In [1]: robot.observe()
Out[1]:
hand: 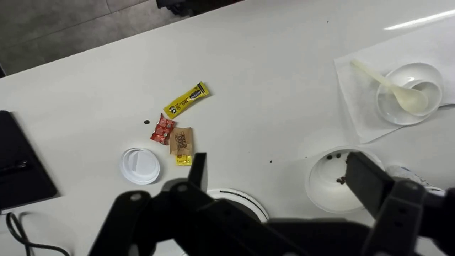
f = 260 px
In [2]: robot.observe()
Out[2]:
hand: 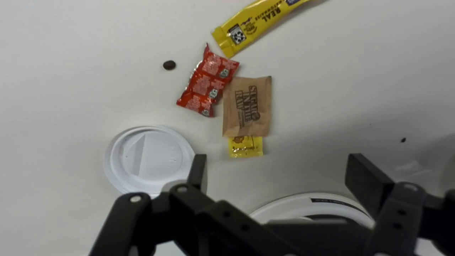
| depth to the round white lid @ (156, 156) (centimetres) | 28.2 |
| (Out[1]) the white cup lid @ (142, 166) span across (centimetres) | 9.2 |
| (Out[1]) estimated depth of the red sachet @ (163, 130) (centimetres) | 56.4 |
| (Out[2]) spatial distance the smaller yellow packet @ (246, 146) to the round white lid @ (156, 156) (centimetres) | 9.8 |
